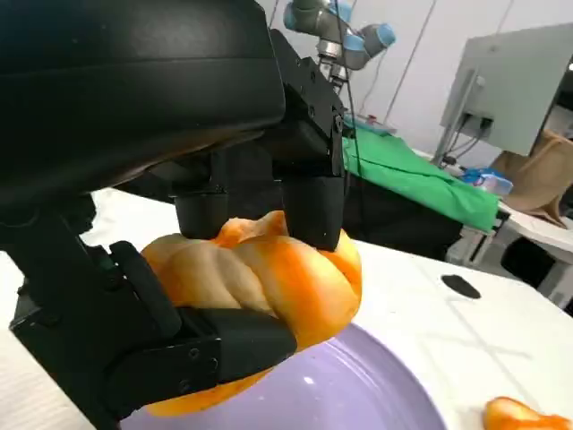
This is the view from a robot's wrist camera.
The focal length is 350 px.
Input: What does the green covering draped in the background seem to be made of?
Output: Fabric
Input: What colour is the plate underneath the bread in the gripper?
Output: The plate is light purple.
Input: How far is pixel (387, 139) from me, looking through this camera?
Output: Pixel (387, 139) has a depth from the camera of 49.3 inches.
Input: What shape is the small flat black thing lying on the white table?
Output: Oval
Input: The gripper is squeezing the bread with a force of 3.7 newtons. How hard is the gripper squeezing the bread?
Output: It is squeezing the bread with a force of 3.7 newtons.
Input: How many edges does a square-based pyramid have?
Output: A square-based pyramid has eight edges.
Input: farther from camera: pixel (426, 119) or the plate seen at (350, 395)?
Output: Ranking pixel (426, 119) and the plate seen at (350, 395) by depth, the farther comes out as pixel (426, 119).
